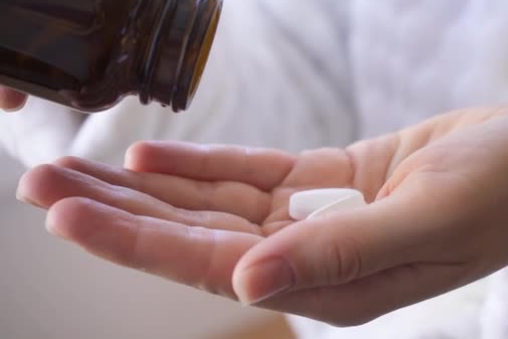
Along whichever side is longest, how long is the white pill seen at (321,200)? (in cm) Round it. Answer: 2 centimeters
Depth of the white pill seen at (321,200) from the viewer? (in cm) Round it. Answer: 27 centimeters
